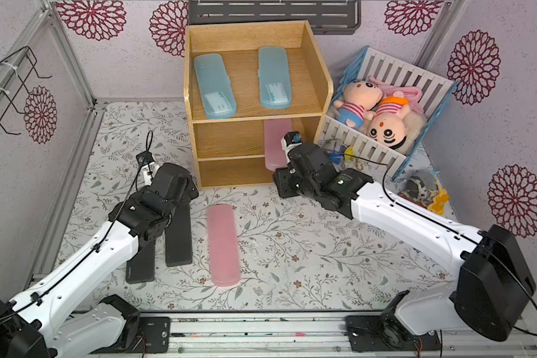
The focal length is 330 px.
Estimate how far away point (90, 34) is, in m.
1.07
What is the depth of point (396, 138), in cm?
96.5
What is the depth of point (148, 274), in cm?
82.3
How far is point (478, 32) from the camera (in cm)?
91.2
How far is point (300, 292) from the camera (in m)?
0.82
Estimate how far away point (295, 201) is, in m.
0.98
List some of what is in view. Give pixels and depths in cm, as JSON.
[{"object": "orange plush doll black hair", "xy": [387, 126], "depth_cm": 97.3}, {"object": "pink plush pig doll", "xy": [359, 97], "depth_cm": 105.0}, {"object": "aluminium base rail", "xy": [239, 340], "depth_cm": 74.9}, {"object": "white and blue crib basket", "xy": [384, 107], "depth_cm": 103.7}]
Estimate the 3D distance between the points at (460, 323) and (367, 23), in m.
0.85
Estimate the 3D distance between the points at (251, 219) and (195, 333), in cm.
31.0
